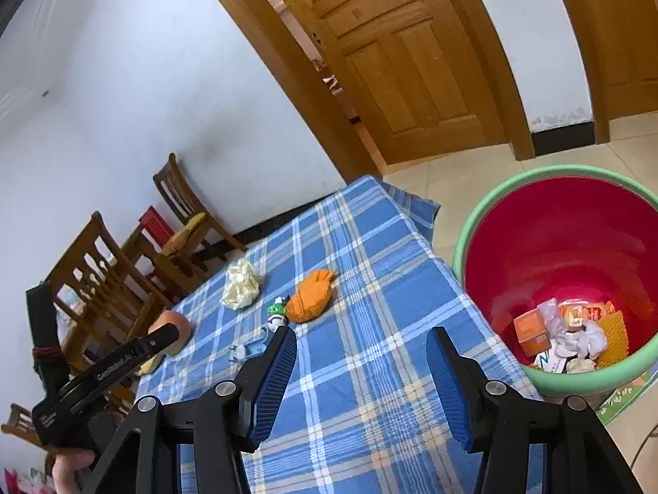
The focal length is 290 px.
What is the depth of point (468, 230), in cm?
28.7
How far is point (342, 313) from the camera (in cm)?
26.8
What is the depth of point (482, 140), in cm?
136.7
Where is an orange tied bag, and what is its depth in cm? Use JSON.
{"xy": [312, 295], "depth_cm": 27.5}
